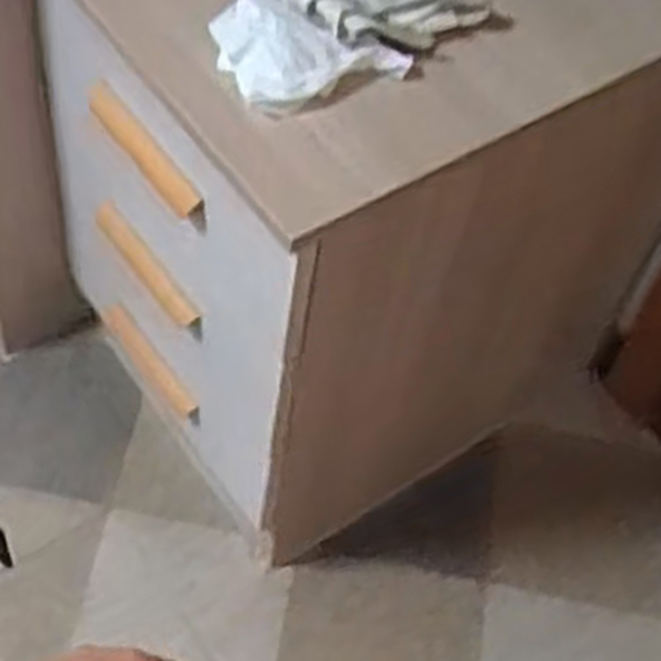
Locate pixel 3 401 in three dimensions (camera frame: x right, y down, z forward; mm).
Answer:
(-403, 88, 1463)

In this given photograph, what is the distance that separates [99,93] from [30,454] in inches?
23.23

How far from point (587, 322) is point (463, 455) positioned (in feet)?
0.732

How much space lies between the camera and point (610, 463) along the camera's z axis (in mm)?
1387

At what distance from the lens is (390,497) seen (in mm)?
1380

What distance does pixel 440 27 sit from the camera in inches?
35.91

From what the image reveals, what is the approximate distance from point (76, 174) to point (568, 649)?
0.720 meters

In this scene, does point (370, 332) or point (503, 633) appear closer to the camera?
point (370, 332)

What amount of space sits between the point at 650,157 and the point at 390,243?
11.43 inches

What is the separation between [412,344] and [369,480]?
292 millimetres

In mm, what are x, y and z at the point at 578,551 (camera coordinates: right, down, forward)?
(277, 247, 1351)

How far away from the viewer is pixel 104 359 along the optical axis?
1.439 meters

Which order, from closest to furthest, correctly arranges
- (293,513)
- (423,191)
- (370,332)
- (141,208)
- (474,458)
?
(423,191)
(370,332)
(141,208)
(293,513)
(474,458)

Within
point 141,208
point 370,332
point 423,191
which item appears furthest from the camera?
point 141,208

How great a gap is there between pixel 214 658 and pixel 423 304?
47.6 cm

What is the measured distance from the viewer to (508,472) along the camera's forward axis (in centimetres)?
138.7

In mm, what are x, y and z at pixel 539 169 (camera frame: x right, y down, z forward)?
(165, -127, 943)

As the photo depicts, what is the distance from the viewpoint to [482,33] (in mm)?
948

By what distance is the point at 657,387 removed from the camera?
4.463 feet

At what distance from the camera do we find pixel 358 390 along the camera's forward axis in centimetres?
109.8

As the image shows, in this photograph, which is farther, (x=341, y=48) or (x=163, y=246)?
(x=163, y=246)

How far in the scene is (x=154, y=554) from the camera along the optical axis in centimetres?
131.2

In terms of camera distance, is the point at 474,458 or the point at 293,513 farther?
the point at 474,458
